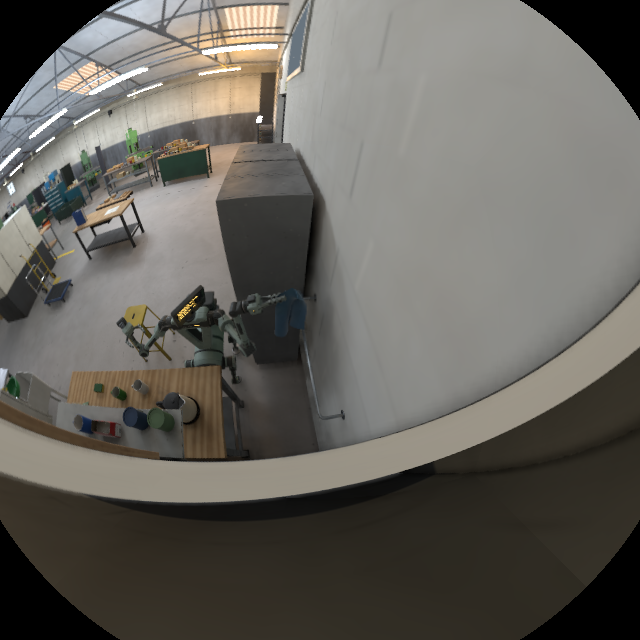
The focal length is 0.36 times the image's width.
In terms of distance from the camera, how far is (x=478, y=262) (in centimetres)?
25.1

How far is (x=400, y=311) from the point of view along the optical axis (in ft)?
1.551

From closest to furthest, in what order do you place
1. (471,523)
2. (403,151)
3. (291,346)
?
(471,523)
(403,151)
(291,346)

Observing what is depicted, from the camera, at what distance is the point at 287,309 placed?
3.562 ft

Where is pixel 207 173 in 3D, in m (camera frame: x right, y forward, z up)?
(-3.158, 4.916, 4.112)

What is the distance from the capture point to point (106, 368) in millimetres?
1932

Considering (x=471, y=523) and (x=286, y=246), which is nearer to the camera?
(x=471, y=523)

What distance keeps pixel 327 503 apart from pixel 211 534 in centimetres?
41.8

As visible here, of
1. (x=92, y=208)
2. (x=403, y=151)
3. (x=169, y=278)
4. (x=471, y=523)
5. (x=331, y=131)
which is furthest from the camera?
(x=92, y=208)

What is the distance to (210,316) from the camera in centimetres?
139.1

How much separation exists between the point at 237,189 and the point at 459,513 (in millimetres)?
1351

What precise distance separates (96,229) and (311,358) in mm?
6548

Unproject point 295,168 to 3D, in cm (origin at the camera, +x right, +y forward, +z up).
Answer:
(-14.6, 114.6, 90.5)

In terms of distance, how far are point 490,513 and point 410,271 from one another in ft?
1.550

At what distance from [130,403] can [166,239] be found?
3411 mm

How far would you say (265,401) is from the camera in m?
2.114

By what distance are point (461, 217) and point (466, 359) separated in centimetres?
21.1

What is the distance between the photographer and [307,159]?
1220 millimetres

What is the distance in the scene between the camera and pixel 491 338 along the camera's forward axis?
0.242 metres

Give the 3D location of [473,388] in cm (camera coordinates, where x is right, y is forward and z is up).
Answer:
(22.8, 27.4, -10.2)

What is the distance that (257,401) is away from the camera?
6.897 ft

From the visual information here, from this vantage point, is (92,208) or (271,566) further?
(92,208)

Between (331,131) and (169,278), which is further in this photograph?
(169,278)
